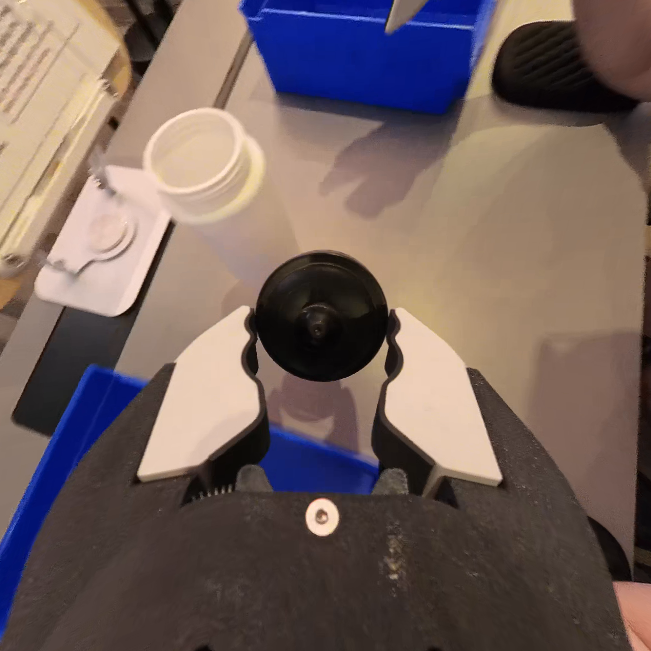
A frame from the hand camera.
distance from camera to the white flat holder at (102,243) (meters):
0.388
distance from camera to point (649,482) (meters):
0.339
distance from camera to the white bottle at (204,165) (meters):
0.184
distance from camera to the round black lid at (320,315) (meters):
0.122
